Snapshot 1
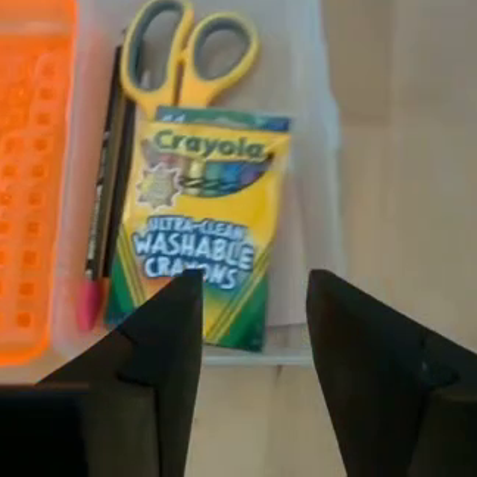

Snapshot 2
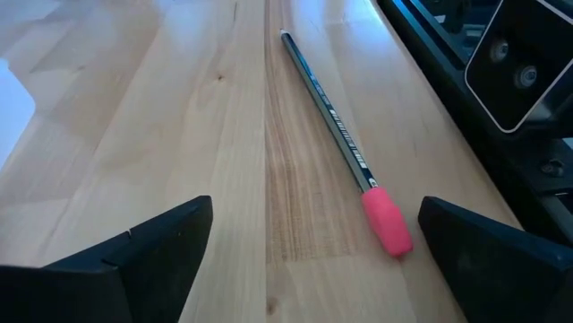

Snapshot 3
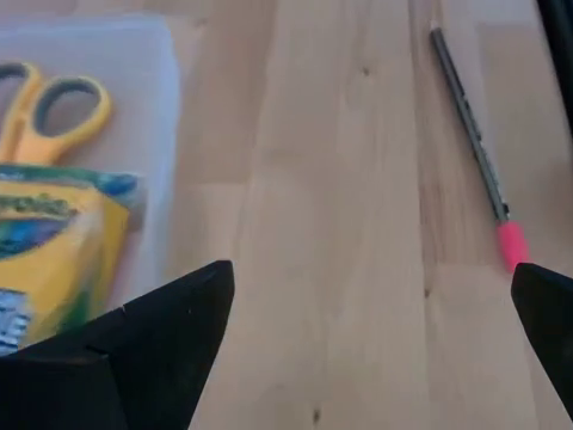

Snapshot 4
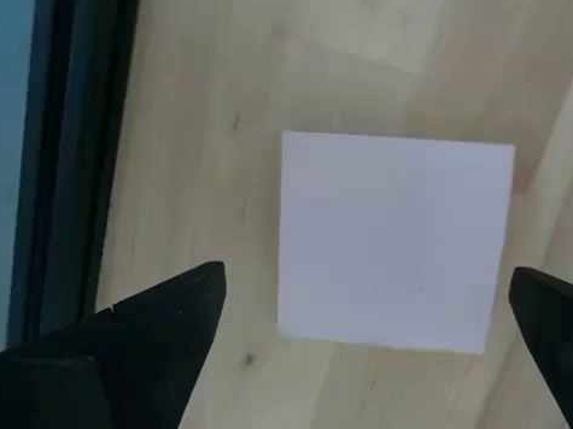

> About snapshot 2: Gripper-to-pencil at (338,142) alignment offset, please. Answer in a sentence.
It needs 0.5 in right and 0.7 in up.
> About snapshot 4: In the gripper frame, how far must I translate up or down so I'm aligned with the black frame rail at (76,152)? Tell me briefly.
A correction of 1.2 in up.
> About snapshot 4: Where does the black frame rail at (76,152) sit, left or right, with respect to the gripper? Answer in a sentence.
The answer is left.
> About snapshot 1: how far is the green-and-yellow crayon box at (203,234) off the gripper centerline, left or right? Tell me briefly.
For the green-and-yellow crayon box at (203,234): 0.5 in left.
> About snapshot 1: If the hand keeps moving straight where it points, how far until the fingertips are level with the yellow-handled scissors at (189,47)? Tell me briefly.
7.6 in forward.
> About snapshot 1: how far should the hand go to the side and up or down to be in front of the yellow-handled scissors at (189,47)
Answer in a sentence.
You'd go 0.9 in left and 2.1 in up.
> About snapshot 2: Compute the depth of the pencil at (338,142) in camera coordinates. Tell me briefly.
Somewhere near 5.4 in.
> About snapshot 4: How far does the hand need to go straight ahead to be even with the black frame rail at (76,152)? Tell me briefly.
1.6 in or so.
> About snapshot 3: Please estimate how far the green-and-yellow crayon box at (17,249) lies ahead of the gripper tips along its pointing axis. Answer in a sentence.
That'd be 1.5 in.
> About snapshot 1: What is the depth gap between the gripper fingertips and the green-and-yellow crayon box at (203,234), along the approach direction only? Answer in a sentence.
I'd say 3.8 in.
